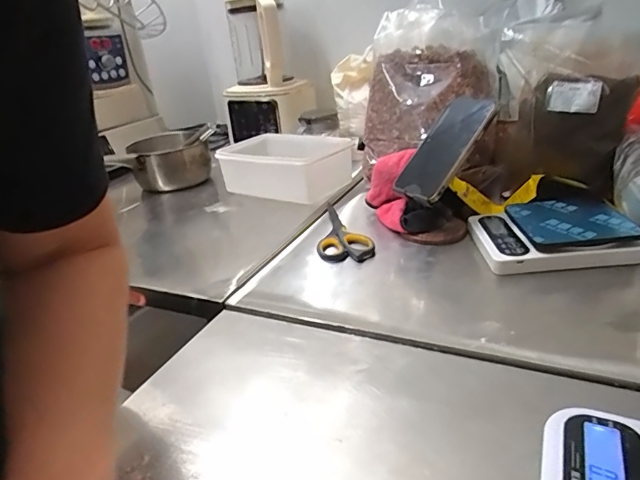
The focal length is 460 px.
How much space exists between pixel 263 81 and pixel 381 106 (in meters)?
0.382

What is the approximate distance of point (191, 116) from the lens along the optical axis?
1.366 metres

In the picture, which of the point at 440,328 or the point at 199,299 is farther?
the point at 199,299

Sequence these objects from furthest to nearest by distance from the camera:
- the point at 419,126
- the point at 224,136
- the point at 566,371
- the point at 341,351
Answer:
1. the point at 224,136
2. the point at 419,126
3. the point at 341,351
4. the point at 566,371

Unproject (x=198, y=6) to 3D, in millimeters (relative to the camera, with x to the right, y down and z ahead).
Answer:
(-300, -582, 1158)

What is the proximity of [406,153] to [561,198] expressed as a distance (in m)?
0.220

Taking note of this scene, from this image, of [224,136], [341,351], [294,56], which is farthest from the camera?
[224,136]

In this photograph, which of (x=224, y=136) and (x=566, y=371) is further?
(x=224, y=136)

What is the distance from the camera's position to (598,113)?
1.920 feet

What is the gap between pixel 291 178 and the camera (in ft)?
2.461

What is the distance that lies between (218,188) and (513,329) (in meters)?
0.729

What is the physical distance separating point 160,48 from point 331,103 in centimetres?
56.2

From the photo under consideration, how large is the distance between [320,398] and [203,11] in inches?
42.86

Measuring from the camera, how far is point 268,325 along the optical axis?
483mm

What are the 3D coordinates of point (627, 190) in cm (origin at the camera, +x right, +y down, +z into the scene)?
(35.9, -5.8, 51.7)

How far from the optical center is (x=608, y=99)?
1.846ft

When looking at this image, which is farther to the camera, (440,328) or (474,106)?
(474,106)

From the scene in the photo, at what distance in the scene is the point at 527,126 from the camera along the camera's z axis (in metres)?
0.646

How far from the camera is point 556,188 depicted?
0.603 m

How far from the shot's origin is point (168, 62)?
1335 millimetres

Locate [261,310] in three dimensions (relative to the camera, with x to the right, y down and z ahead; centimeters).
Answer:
(-6.3, 7.6, 50.0)

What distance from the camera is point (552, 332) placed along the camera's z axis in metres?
0.418

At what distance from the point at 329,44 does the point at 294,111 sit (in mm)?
189
